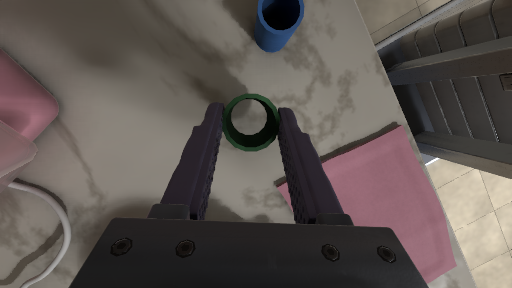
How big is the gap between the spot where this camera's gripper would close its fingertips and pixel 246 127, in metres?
0.07

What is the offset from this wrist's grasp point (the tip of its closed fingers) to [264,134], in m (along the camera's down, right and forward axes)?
(0.014, 0.011, 0.013)

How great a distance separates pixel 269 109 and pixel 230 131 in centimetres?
3.4

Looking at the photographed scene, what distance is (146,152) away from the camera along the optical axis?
0.23m

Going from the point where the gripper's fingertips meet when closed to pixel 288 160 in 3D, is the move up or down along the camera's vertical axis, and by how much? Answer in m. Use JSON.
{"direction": "down", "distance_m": 0.030}

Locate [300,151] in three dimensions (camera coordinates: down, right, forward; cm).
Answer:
(0.4, 2.3, 11.4)

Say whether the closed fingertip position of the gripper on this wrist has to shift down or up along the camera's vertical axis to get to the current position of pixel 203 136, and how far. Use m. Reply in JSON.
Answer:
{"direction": "down", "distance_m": 0.018}

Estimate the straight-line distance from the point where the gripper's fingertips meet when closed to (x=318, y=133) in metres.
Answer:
0.10

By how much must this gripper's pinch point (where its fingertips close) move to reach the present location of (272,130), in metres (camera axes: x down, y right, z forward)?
(0.012, 0.016, -0.008)

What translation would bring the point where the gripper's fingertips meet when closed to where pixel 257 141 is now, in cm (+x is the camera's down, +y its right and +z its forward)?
(2.0, 0.5, 0.4)

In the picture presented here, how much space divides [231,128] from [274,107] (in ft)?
0.15

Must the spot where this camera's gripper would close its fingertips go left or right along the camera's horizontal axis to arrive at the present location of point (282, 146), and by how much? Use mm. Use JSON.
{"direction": "right", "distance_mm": 20}

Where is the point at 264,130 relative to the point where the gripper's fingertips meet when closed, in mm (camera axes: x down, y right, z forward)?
(10, 11, 28)

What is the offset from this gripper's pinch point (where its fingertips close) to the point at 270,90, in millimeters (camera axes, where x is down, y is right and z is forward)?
(-33, 19, 60)

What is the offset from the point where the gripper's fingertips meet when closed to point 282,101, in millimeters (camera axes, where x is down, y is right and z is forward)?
(-23, 32, 63)

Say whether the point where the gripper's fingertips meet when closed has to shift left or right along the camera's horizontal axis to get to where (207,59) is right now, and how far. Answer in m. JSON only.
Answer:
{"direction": "left", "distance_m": 0.044}

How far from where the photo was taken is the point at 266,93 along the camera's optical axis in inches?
8.96

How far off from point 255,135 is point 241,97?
60 millimetres

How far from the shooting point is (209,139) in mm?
117

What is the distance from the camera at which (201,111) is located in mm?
228
